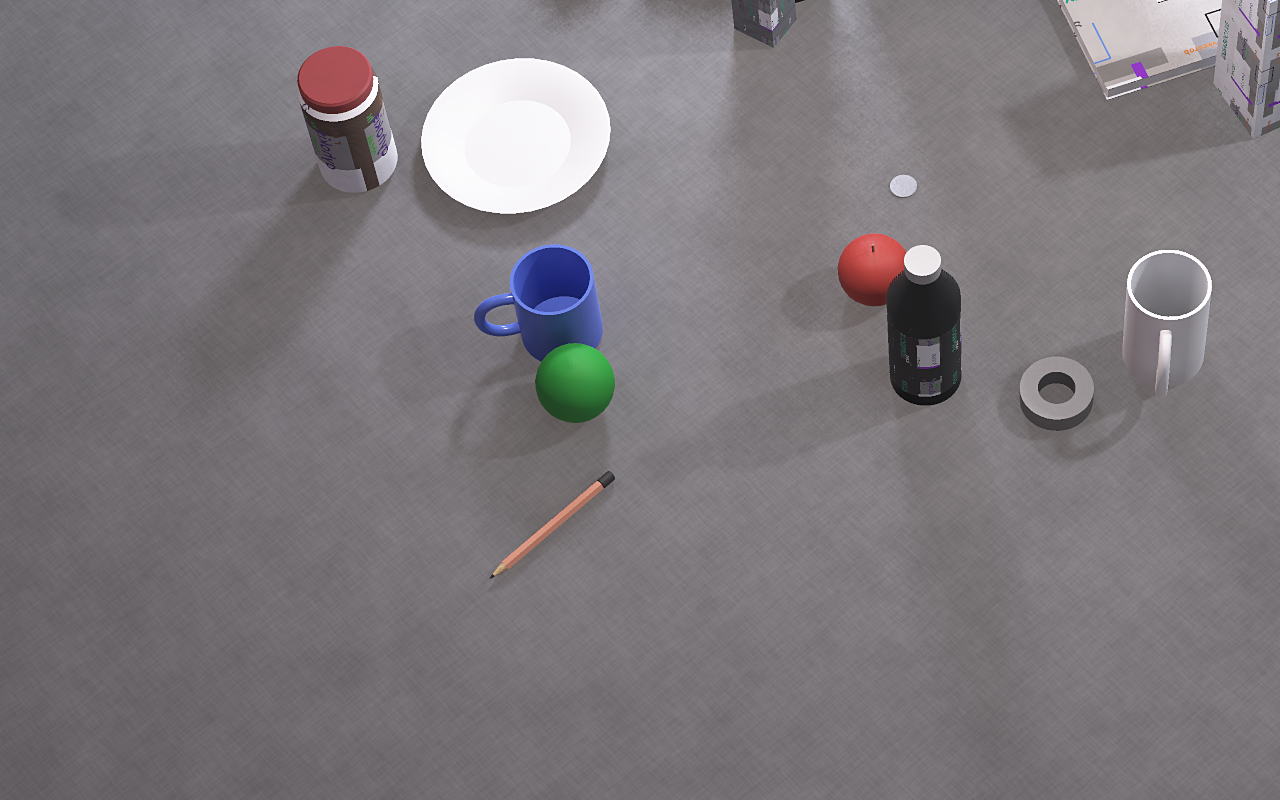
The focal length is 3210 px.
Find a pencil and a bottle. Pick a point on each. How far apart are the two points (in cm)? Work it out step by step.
Pencil: at (554, 523), depth: about 271.0 cm
Bottle: at (924, 329), depth: about 264.3 cm
Difference across the image: about 34.7 cm
Depth difference = 271.0 - 264.3 = 6.7 cm
Distance = sqrt(difference across the image^2 + depth difference^2) = sqrt(34.7^2 + 6.7^2) = 35.3 cm
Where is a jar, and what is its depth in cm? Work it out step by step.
Location: (346, 119)
Edge pixels: (308, 130), (385, 108)
Size in pixels = sqrt((385 - 308)^2 + (130 - 108)^2) = 80 px
True size: about 7.1 cm
Depth = focal length * true size / size in pixels = 3210 * 7.1 / 80 = 284.9 cm
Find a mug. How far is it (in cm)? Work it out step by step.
Location: (1166, 319)
Edge pixels: (1159, 396), (1172, 250)
Size in pixels = sqrt((1172 - 1159)^2 + (396 - 250)^2) = 147 px
True size: about 12.3 cm
Depth = focal length * true size / size in pixels = 3210 * 12.3 / 147 = 268.6 cm
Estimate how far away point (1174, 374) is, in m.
2.718
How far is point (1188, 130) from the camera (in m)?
2.869
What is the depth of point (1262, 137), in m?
2.858
